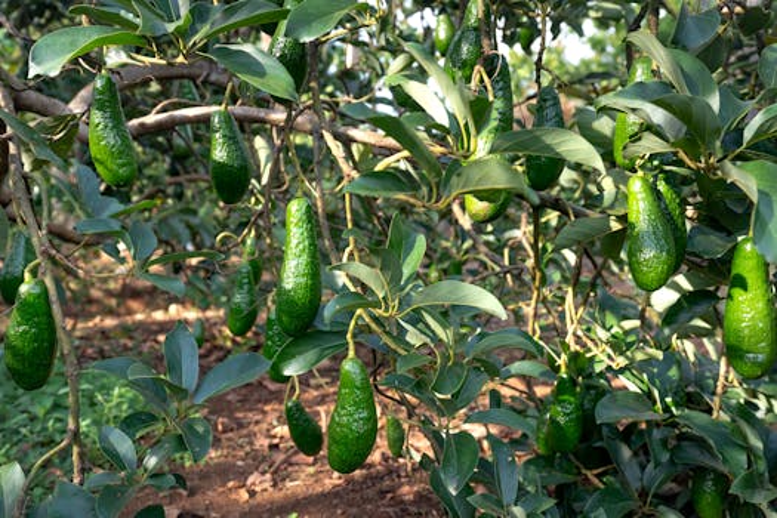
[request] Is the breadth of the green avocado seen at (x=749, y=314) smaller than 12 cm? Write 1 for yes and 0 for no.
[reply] 1
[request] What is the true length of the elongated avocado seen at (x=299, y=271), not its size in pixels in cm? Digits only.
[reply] 14.0
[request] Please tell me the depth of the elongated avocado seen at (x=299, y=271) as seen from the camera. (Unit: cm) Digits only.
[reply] 108.9
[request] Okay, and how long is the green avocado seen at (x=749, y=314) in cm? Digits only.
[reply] 14.5
